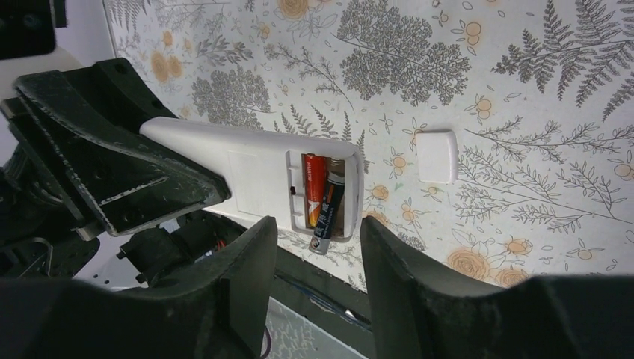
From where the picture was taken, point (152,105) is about 8.4 inches away.
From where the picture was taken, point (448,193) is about 12.3 inches away.
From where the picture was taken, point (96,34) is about 23.3 inches away.
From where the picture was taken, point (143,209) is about 7.7 inches away.
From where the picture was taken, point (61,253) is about 10.6 inches away.
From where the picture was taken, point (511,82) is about 9.8 inches away.
